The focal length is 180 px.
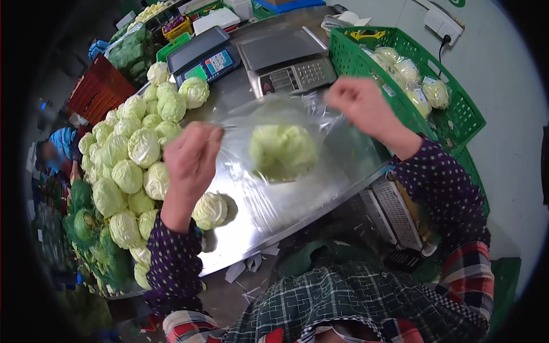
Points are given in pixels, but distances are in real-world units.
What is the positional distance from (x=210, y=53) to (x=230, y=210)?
0.710 m

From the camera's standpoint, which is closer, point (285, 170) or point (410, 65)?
point (285, 170)

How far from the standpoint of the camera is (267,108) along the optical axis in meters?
0.635

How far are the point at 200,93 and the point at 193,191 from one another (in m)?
0.573

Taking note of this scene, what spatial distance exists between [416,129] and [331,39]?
0.476 meters

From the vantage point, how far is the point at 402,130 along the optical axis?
0.206 metres

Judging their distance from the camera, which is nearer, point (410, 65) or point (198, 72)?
point (410, 65)

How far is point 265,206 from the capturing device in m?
0.541

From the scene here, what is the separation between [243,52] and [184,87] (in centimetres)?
27.9

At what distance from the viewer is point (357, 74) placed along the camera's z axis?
0.538 m

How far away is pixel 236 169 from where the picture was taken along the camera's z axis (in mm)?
572

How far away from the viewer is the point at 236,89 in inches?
26.91

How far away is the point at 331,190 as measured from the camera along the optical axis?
1.800ft

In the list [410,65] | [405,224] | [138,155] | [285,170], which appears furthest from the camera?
[405,224]

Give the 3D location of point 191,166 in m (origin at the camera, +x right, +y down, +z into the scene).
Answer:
(-0.107, 0.000, 0.171)

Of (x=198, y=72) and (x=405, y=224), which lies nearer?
(x=198, y=72)

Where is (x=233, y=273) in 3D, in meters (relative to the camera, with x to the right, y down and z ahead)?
(-0.435, 0.840, 1.148)

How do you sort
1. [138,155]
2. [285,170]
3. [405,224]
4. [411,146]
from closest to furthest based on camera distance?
[411,146] < [285,170] < [138,155] < [405,224]

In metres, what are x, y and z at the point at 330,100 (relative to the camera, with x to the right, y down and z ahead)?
(0.060, -0.095, 0.239)

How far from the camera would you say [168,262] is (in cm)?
19.0

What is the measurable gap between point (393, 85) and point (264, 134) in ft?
1.235

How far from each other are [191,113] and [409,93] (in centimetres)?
91.3

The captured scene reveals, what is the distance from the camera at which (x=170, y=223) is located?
0.191 metres
